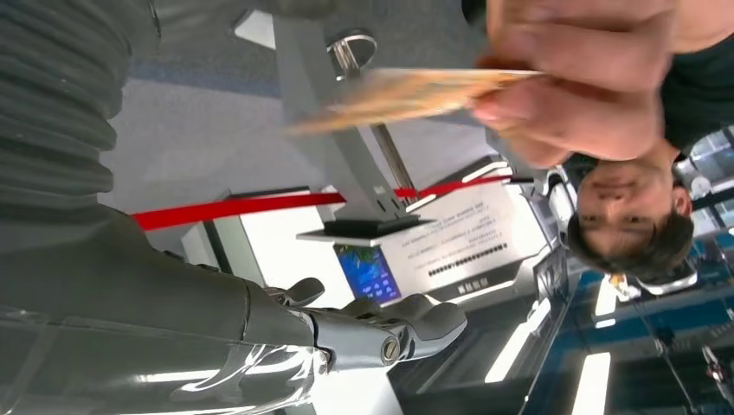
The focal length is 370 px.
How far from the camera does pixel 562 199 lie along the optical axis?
5.580ft

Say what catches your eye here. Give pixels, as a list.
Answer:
- card [407,93]
